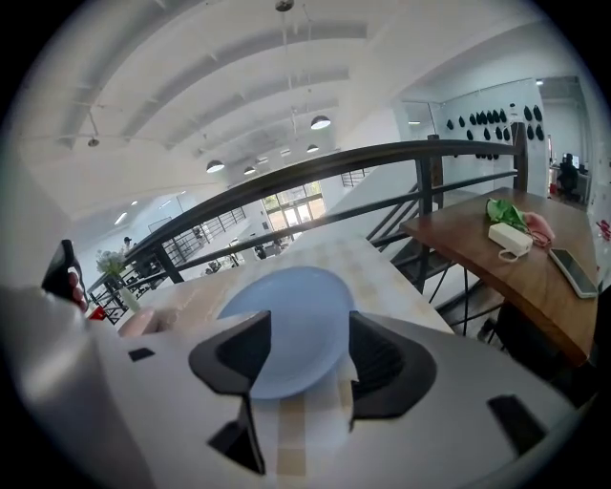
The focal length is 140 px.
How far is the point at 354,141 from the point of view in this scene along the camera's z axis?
14.398ft

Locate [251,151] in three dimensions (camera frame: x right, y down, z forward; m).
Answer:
(-2.683, -4.340, 5.889)

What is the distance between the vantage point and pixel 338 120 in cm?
468.4

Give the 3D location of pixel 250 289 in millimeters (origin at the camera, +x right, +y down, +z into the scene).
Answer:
(-129, 103, 300)

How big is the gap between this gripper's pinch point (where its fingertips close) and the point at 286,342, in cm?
13.9

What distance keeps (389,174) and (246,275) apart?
7.546 feet

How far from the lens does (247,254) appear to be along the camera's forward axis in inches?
336.67

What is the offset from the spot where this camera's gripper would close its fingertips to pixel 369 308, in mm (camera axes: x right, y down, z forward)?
(107, 52, 107)

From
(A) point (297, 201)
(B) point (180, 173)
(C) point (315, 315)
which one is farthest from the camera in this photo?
(A) point (297, 201)

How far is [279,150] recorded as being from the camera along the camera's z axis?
5562mm

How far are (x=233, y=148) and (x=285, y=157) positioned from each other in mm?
2414

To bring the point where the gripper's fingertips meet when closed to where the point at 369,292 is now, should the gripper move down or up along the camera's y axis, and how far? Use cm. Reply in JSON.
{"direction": "down", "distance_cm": 3.6}

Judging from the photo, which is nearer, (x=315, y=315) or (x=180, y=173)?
(x=315, y=315)

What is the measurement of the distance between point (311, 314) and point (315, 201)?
8635mm

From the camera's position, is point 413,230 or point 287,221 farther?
point 287,221

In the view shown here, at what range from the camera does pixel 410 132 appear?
7.923ft

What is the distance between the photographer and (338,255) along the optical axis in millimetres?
383

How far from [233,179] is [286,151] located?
307.7 centimetres

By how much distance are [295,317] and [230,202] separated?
0.489m

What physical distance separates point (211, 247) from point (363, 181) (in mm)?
5352

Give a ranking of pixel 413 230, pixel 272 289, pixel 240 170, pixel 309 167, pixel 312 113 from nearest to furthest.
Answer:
pixel 272 289 → pixel 413 230 → pixel 309 167 → pixel 312 113 → pixel 240 170

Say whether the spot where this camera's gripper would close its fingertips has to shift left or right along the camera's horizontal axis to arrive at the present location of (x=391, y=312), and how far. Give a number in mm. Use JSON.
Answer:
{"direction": "right", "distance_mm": 135}

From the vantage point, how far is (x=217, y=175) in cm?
550.7

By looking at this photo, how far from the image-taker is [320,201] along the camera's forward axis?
27.780ft

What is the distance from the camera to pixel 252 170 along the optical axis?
18.774ft

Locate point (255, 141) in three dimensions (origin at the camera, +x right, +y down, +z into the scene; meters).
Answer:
(-2.395, -4.585, 5.525)
